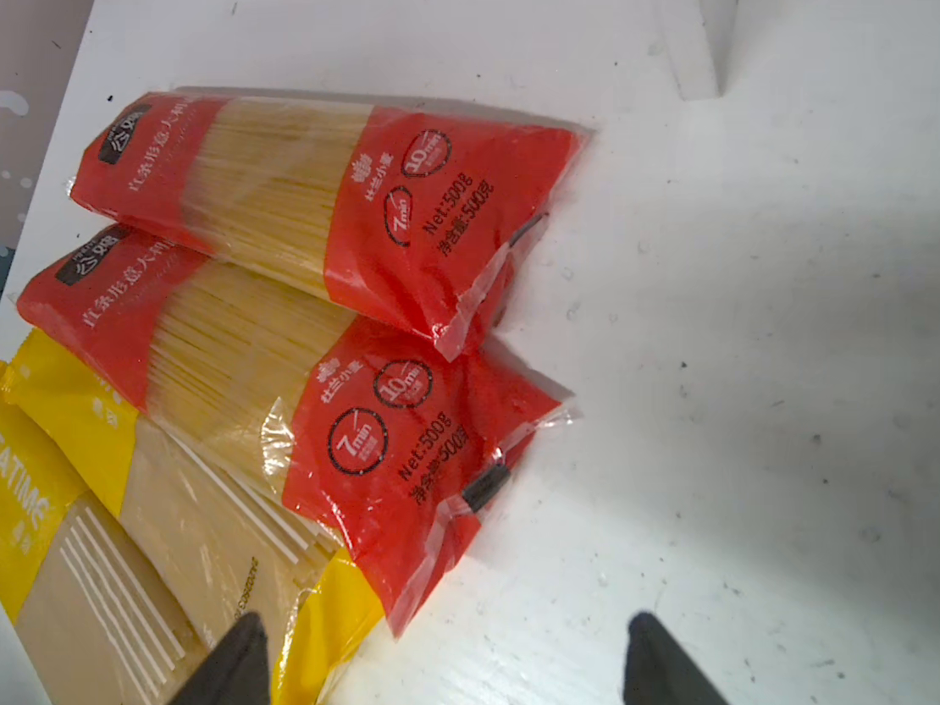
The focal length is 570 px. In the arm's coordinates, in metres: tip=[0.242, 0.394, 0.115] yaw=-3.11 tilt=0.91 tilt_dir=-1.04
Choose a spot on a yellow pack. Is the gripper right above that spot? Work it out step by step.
Yellow pack: at (239, 558)
Where the gripper would land: (614, 573)
Error right in the picture: about -0.142 m
Error up in the picture: about 0.000 m
Picture right, in the arm's axes = (cos(yaw), sin(yaw)) = (cos(-3.11), sin(-3.11)) = (-1.000, -0.032)
Picture up, in the arm's axes = (-sin(yaw), cos(yaw)) = (0.032, -1.000)
Move = error right * picture right + error up * picture up = -0.142 * (-1.000, -0.032) + 0.000 * (0.032, -1.000) = (0.142, 0.005) m
Goal = tip + move = (0.242, 0.394) + (0.142, 0.005) = (0.384, 0.399) m
Distance to move = sqrt(0.142^2 + 0.005^2) = 0.142 m
Lined up (within 0.02 m)? 0.142 >= 0.02, so no
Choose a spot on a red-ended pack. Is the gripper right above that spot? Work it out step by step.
Red-ended pack: at (323, 405)
Where the gripper would land: (614, 573)
Error right in the picture: about -0.085 m
Error up in the picture: about 0.051 m
Picture right, in the arm's axes = (cos(yaw), sin(yaw)) = (cos(-3.11), sin(-3.11)) = (-1.000, -0.032)
Picture up, in the arm's axes = (-sin(yaw), cos(yaw)) = (0.032, -1.000)
Move = error right * picture right + error up * picture up = -0.085 * (-1.000, -0.032) + 0.051 * (0.032, -1.000) = (0.087, -0.048) m
Goal = tip + move = (0.242, 0.394) + (0.087, -0.048) = (0.329, 0.346) m
Distance to move = sqrt(0.087^2 + (-0.048)^2) = 0.099 m
Lined up (within 0.02 m)? 0.099 >= 0.02, so no
